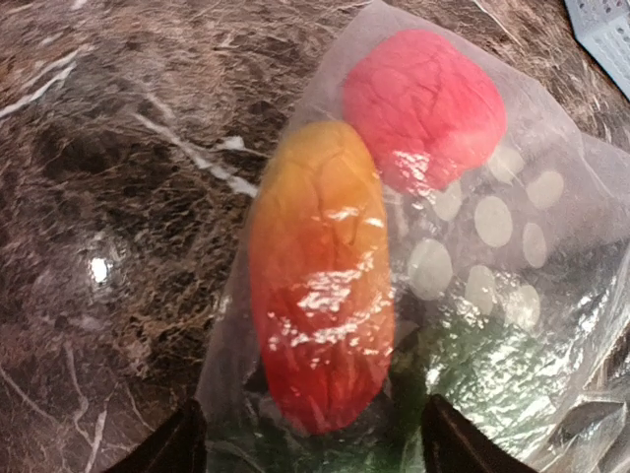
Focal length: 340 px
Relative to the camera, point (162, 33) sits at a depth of 5.3 in.
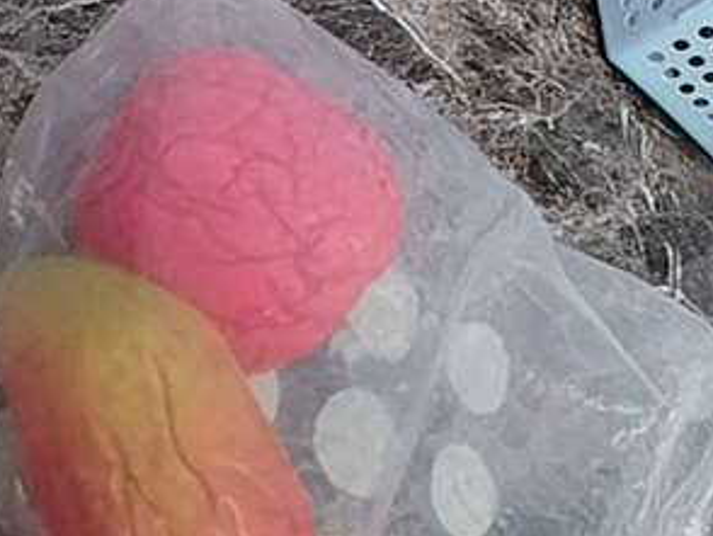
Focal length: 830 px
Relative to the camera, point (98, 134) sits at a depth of 7.4 in.
